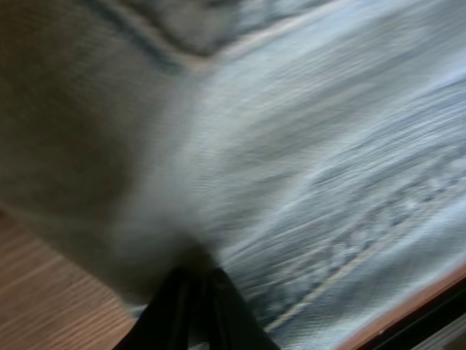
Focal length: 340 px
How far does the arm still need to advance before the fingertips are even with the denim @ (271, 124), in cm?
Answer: 2 cm or so.
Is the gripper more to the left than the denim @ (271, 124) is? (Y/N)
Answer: Y
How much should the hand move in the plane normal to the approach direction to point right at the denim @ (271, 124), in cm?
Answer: The gripper should go 2 cm to the right and 4 cm up.
